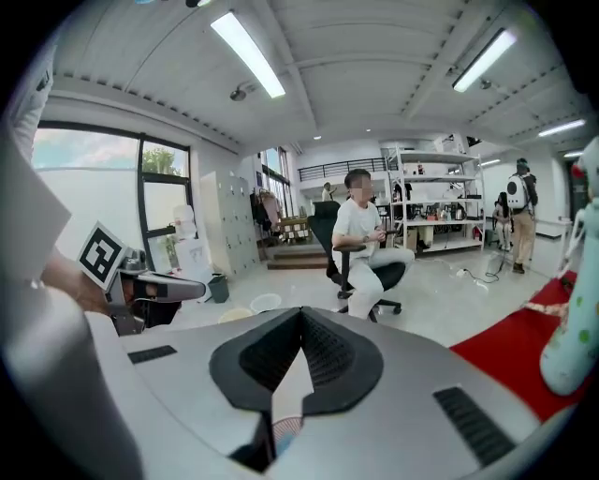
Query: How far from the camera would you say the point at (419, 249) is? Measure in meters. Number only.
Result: 1.992
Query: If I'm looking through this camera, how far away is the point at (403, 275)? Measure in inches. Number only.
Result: 40.2
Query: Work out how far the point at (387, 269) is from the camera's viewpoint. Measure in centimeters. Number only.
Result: 101.6
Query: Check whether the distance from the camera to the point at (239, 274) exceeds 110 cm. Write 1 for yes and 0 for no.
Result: 1
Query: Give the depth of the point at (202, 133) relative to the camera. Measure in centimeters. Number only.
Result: 184.0
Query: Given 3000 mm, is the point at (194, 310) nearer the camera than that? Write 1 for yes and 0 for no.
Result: 1
